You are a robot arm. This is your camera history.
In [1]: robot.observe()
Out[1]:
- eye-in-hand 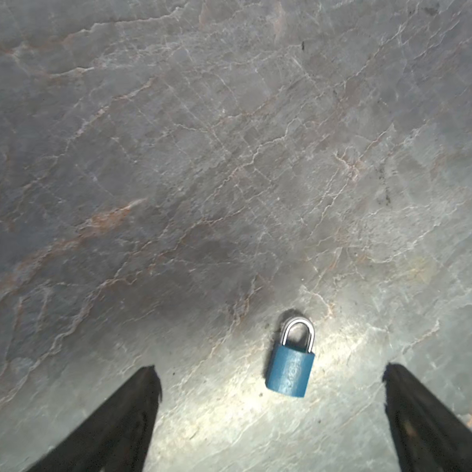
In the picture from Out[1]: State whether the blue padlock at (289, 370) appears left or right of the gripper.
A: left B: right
B
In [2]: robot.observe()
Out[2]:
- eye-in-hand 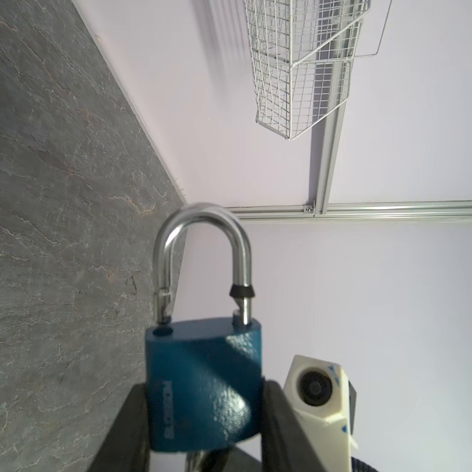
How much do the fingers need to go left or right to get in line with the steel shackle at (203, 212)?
Right 0.2cm.
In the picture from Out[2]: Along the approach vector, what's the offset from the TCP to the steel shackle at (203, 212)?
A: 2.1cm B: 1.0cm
B
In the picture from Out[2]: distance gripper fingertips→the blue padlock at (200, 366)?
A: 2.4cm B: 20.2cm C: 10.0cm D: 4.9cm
A
